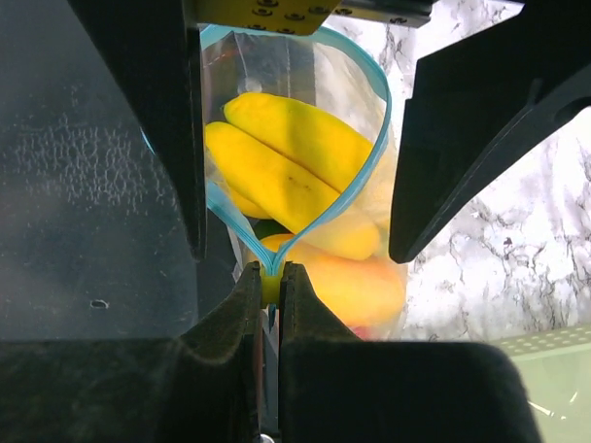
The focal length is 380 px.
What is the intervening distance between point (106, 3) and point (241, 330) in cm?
6.6

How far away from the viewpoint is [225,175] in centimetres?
22.7

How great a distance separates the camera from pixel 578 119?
0.415m

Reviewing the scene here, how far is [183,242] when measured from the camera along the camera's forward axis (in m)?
0.480

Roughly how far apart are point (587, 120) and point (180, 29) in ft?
1.614

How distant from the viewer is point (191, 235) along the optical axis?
4.80 inches

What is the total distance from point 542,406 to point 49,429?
51.4 centimetres

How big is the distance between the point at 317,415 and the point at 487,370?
0.048 feet

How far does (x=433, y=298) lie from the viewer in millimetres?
433

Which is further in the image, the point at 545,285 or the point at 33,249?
the point at 33,249

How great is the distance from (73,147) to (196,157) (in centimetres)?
49.9

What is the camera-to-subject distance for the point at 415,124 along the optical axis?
137 millimetres

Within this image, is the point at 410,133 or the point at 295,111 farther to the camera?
the point at 295,111

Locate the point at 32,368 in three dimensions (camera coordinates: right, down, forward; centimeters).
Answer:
(-2.2, 1.2, 3.1)

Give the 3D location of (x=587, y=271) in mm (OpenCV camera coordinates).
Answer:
(318, 55, 409)

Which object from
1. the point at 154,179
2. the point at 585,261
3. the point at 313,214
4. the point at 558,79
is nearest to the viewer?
the point at 558,79

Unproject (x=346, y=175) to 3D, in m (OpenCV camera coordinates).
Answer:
(0.029, -0.026, 0.219)

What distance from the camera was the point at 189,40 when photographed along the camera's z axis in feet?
0.244

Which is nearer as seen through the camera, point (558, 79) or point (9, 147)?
point (558, 79)

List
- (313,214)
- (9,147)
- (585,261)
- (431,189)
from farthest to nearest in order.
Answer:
(9,147)
(585,261)
(313,214)
(431,189)

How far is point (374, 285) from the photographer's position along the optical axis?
9.13 inches

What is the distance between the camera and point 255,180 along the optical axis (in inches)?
8.79

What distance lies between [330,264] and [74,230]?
0.419 metres
